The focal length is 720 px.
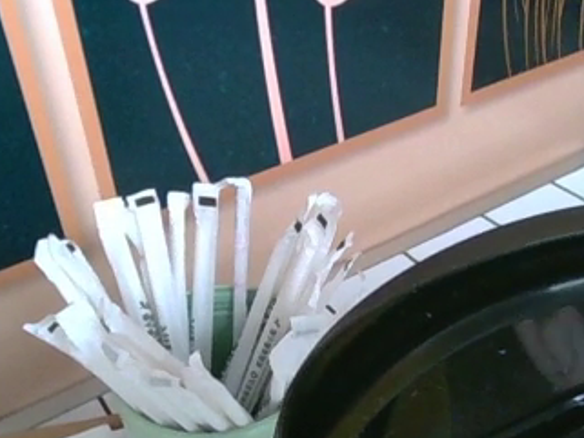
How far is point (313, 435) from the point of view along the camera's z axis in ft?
0.278

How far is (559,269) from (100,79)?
43.5cm

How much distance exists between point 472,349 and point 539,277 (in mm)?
23

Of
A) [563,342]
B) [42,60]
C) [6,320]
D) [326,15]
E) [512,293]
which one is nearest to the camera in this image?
[512,293]

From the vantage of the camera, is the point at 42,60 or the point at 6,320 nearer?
the point at 42,60

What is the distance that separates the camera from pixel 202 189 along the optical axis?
0.378m

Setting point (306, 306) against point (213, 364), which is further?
point (213, 364)

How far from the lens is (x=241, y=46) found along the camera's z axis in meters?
0.520

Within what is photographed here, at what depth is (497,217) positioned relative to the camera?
2.334 ft

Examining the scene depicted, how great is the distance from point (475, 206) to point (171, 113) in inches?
13.86

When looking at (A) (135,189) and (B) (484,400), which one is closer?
(B) (484,400)

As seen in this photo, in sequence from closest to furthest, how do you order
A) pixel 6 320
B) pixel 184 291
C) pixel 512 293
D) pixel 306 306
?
1. pixel 512 293
2. pixel 306 306
3. pixel 184 291
4. pixel 6 320

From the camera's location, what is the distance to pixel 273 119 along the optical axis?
1.857ft

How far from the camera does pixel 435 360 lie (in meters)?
0.079

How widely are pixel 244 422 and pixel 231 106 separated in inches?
10.98

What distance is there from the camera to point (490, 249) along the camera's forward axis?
7.8 cm

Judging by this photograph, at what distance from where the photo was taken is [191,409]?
308 mm

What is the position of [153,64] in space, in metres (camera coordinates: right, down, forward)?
(-0.093, -0.104, 0.488)

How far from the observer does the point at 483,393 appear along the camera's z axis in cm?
10.2

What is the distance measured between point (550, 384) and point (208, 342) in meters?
0.300

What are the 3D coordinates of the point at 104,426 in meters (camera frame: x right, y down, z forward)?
(-0.121, 0.134, 0.456)

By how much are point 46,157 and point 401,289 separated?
0.435 meters

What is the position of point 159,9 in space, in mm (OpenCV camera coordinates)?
(-86, -136, 473)
